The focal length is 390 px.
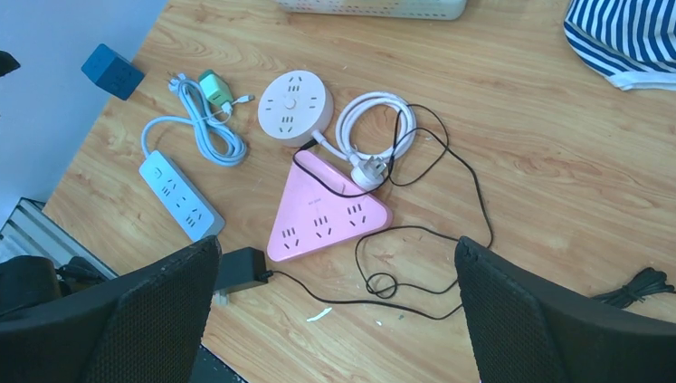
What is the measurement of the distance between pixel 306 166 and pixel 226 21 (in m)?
0.355

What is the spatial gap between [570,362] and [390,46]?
1.652ft

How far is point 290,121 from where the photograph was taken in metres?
0.508

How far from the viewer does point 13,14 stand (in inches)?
24.21

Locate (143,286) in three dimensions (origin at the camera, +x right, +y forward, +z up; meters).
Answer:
(-0.048, 0.097, -0.023)

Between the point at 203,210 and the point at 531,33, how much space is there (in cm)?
46.5

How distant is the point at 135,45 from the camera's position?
2.544 ft

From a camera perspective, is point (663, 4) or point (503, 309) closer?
point (503, 309)

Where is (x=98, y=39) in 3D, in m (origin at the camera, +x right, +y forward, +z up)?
(-0.435, 0.718, 0.276)

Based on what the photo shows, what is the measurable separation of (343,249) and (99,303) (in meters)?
0.383

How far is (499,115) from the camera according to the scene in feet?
1.428

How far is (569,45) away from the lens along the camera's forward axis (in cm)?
42.7

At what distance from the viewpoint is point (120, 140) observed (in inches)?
26.34

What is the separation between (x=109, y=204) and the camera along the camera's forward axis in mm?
635

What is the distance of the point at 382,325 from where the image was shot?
0.418 metres

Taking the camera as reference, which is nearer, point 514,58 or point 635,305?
point 635,305

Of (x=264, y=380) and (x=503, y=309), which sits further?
(x=264, y=380)

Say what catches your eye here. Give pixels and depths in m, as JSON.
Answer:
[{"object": "black adapter", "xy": [242, 270], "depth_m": 0.468}, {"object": "pink triangular power strip", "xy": [325, 209], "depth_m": 0.443}, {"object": "white three-pin plug", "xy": [368, 171], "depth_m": 0.447}]
